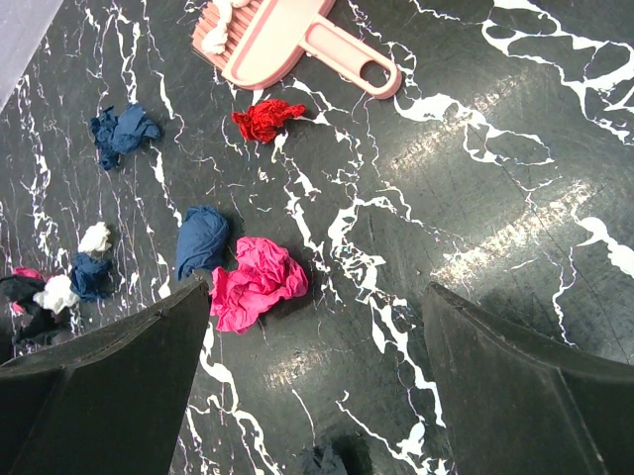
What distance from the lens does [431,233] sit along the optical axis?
202 mm

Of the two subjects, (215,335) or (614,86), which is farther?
(215,335)

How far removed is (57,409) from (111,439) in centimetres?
2.2

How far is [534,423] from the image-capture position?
7.1 cm

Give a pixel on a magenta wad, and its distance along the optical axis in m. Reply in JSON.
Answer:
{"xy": [258, 282], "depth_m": 0.231}

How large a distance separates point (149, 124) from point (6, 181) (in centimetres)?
36.3

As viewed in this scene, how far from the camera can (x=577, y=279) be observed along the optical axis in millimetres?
165

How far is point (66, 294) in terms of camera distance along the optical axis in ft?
1.260

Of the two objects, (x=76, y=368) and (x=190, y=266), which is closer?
(x=76, y=368)

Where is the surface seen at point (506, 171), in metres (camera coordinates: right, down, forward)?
(0.091, -0.033, 0.185)

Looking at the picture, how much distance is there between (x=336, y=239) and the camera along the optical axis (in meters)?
0.234

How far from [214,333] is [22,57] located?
54.1cm

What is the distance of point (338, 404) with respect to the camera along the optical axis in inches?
8.75

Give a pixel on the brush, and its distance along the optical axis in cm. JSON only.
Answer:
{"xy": [267, 45], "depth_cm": 27.4}

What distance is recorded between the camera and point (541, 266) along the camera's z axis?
17.3cm

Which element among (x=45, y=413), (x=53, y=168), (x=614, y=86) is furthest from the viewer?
(x=53, y=168)

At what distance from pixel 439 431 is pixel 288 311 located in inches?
4.31

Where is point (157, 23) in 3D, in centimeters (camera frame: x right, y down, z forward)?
(-15.4, -21.0, 37.0)

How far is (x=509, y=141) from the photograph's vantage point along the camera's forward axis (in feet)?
0.608
